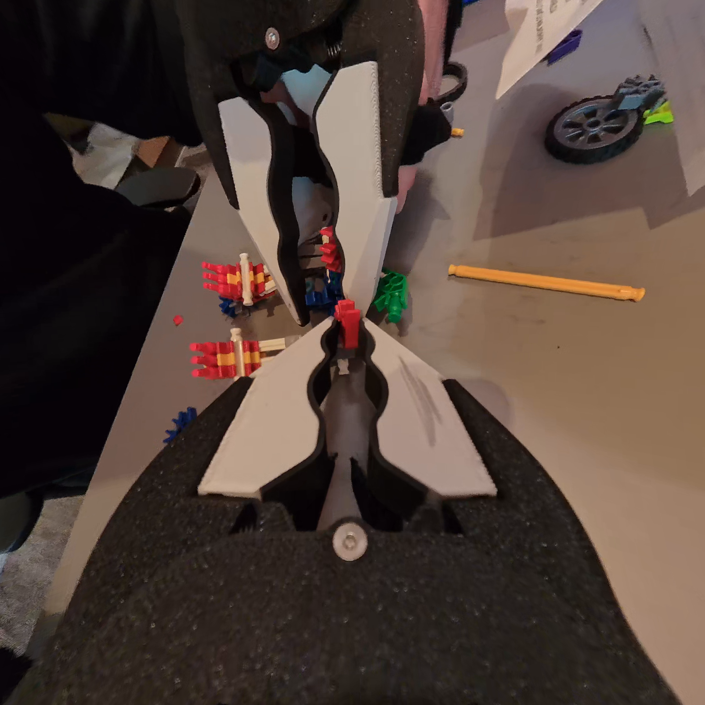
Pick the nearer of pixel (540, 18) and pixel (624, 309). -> It's pixel (540, 18).
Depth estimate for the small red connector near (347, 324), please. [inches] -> It's about 5.4 inches away.
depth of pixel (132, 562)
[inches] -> 2.0 inches or so.
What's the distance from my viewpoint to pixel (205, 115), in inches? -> 5.1 inches from the camera.
